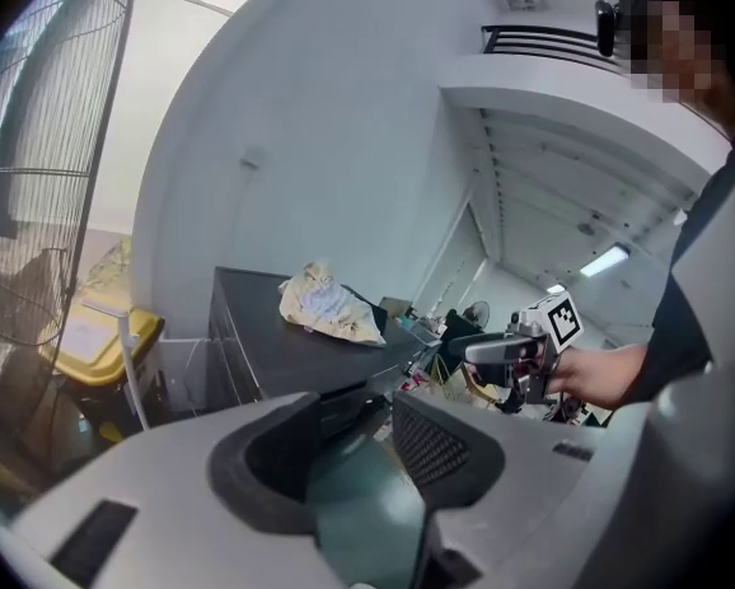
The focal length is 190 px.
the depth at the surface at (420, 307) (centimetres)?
About 320.2 cm.
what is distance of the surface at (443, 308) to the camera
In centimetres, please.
About 440.9 cm.
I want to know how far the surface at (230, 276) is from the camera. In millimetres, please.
About 484 mm.
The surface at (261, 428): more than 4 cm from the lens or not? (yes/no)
Yes.
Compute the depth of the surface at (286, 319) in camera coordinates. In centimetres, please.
About 42.0 cm.
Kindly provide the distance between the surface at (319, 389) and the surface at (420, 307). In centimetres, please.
About 307.4 cm.
